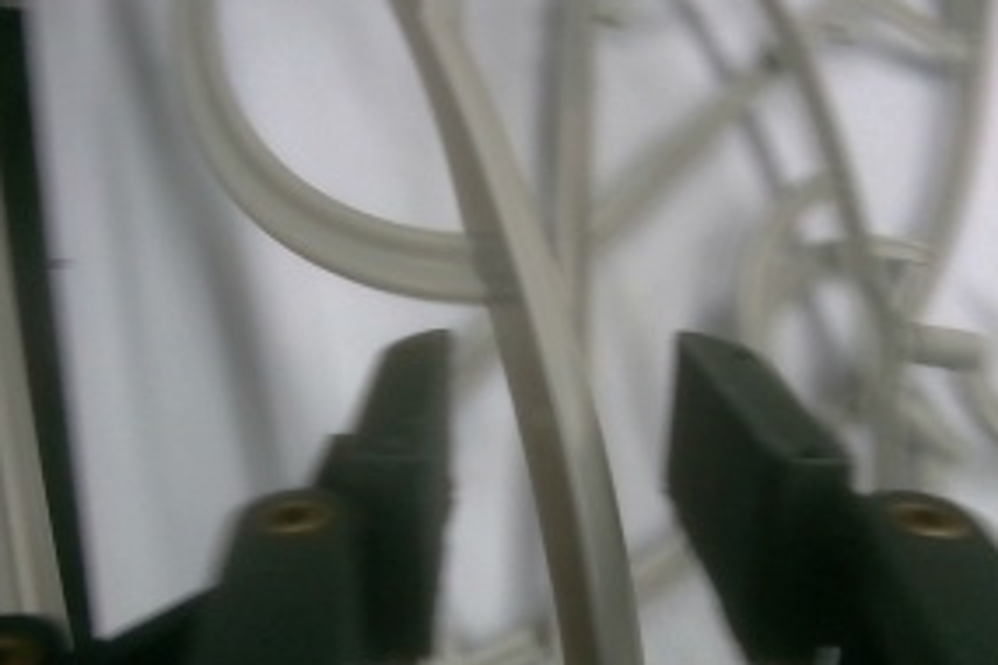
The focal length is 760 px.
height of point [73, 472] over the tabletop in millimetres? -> 0
